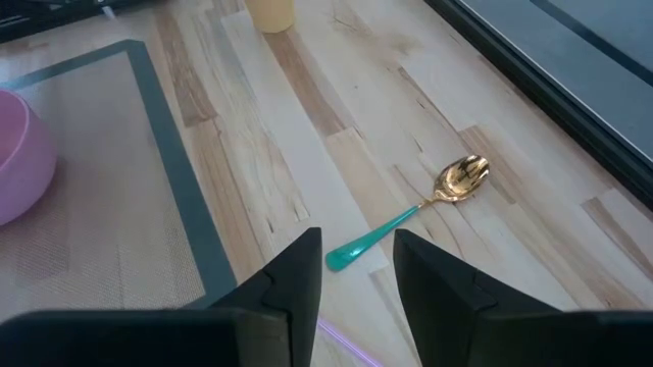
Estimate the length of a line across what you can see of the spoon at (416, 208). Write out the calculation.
True size: about 17.0 cm
Edges: (328, 267), (487, 162)
Apparent size = sqrt((487 - 328)^2 + (267 - 162)^2) = 191 px
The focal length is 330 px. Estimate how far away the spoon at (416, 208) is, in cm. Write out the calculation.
Depth = focal length * true size / apparent size = 330 * 17.0 / 191 = 29.4 cm
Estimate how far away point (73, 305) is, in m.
0.273
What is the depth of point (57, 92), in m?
0.410
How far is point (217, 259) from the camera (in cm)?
28.5
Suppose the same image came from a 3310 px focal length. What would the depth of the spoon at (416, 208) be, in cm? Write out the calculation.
Depth = focal length * true size / apparent size = 3310 * 17.0 / 191 = 294.6 cm
